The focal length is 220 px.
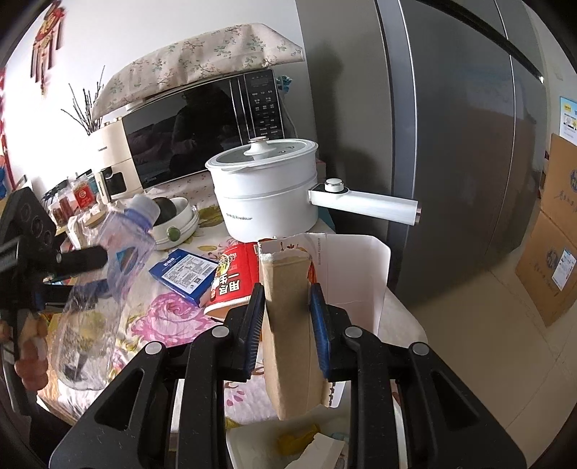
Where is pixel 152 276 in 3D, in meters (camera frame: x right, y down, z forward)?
(-0.302, 0.091, 0.420)

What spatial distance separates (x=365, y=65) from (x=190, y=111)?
44.4 cm

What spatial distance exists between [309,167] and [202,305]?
0.312 m

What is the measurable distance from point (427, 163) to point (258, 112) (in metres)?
0.423

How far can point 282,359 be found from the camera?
113 mm

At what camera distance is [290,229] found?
0.436 meters

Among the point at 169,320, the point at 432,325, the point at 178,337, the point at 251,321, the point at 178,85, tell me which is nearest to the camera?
the point at 251,321

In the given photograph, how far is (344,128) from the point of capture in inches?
22.37

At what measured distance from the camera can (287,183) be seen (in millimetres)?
384

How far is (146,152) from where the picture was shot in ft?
1.670

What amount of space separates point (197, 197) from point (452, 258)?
76.0 centimetres

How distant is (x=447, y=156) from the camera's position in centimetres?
31.6

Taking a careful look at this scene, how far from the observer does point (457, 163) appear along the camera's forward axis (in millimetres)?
327

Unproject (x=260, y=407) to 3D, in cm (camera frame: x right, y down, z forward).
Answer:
(-3.2, 19.3, 19.3)

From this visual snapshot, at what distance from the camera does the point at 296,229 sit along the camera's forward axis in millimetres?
443

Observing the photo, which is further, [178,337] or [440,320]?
[440,320]

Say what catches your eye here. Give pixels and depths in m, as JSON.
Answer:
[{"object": "white carton", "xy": [355, 267], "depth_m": 0.148}]

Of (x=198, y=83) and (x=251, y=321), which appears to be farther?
(x=198, y=83)
